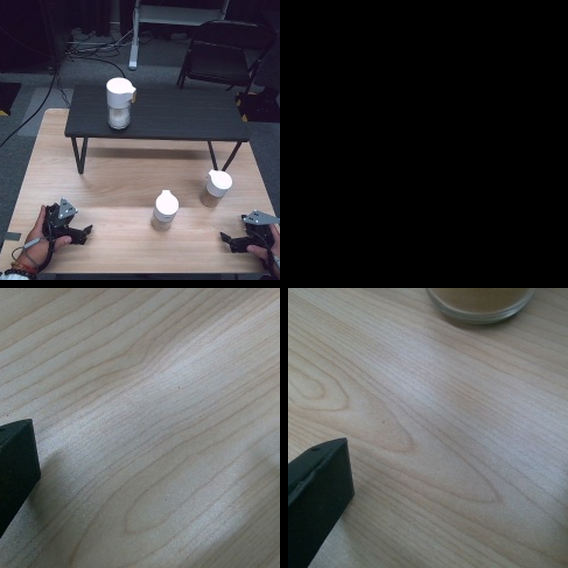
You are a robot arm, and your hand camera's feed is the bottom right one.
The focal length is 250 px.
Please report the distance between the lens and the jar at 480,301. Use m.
0.130 m
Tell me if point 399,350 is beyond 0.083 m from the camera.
yep
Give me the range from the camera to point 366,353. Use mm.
145 mm
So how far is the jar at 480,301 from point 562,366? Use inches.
2.2 in
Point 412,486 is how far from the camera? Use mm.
110 mm
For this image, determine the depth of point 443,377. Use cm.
13.2 cm
